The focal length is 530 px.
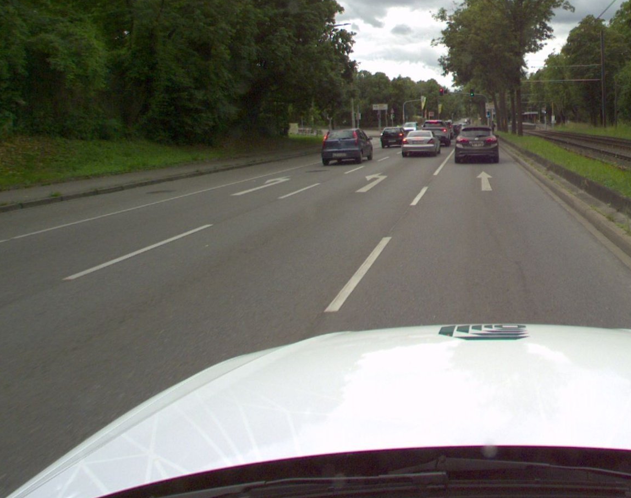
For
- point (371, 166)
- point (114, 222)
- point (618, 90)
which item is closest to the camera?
point (114, 222)

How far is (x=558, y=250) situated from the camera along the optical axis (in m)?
6.06

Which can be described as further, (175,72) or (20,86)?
(175,72)

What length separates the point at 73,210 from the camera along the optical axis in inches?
537

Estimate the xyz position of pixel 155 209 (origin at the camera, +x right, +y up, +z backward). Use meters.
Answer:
(-3.10, 0.91, -12.59)

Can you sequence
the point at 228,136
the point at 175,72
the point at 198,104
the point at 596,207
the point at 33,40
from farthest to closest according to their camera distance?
the point at 228,136 > the point at 198,104 > the point at 175,72 > the point at 33,40 > the point at 596,207

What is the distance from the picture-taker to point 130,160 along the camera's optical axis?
24554 mm

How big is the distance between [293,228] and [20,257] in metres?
3.33

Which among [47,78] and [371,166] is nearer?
[371,166]

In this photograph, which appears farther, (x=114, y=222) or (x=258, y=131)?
(x=258, y=131)

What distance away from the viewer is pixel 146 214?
11.8m

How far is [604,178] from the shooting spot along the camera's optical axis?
9.86 meters

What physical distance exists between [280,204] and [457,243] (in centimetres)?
524

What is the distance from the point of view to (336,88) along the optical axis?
34590mm

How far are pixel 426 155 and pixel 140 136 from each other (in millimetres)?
13466

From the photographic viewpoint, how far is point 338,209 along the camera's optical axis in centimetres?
1046

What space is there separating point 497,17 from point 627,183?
35.7m

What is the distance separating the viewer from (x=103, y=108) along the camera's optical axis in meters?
26.1

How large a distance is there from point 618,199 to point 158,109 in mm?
24202

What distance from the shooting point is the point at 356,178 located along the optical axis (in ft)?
53.2

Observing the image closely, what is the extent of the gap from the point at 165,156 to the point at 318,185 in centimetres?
1352

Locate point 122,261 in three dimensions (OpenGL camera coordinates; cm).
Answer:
(-214, -7, -748)

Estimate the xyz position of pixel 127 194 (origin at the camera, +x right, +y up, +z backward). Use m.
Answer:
(-4.85, 1.61, -16.79)
